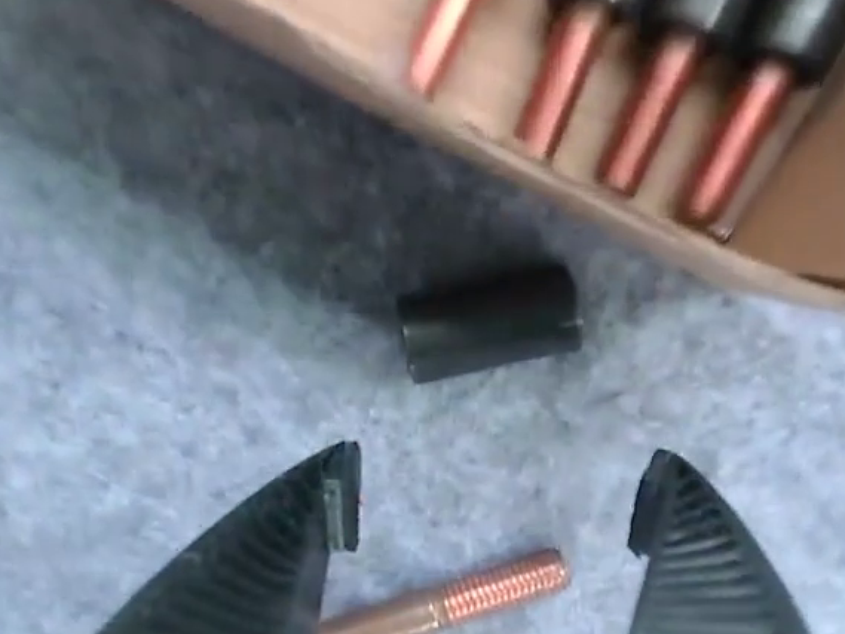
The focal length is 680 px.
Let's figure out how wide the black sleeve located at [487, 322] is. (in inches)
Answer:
0.8 inches
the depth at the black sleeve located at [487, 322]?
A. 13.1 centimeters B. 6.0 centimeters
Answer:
A
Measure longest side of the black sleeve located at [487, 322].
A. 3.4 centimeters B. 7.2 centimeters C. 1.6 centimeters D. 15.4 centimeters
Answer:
A
